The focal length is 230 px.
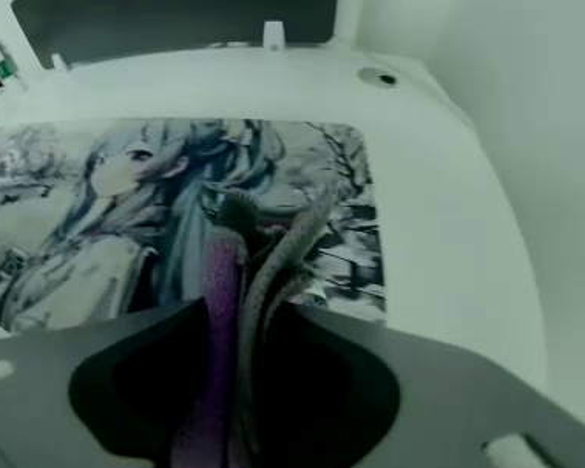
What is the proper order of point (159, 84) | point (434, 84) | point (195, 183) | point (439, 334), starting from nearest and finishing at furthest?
point (439, 334)
point (195, 183)
point (159, 84)
point (434, 84)

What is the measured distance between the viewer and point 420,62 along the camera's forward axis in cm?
38.9

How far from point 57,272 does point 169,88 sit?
311 millimetres

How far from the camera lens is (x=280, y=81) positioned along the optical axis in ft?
1.007

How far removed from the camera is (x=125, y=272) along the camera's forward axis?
16.1cm

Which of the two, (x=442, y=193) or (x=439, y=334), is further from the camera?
(x=442, y=193)

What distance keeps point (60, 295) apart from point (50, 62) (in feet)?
2.352

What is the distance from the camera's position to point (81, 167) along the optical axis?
0.203 metres

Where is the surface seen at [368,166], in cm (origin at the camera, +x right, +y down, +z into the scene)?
(8.0, -6.7, 23.5)

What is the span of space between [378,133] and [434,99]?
0.161 metres

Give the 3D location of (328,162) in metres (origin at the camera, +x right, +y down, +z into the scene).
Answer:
(0.038, -0.071, 0.232)

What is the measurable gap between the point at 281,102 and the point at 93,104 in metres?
0.333

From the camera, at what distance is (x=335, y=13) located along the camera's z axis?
30.5 cm

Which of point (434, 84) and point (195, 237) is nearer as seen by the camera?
point (195, 237)

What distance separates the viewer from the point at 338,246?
192mm

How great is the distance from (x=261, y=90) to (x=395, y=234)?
25.9cm

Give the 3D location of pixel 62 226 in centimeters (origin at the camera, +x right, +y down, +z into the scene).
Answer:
(-23.0, 0.4, 16.8)

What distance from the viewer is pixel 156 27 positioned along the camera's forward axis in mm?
303

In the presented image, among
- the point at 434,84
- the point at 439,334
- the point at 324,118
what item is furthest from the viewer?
the point at 434,84

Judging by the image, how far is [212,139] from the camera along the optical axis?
0.237 meters

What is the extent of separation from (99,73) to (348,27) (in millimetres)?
553

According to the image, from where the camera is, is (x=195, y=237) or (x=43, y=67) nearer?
(x=195, y=237)

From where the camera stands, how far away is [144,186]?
0.200m
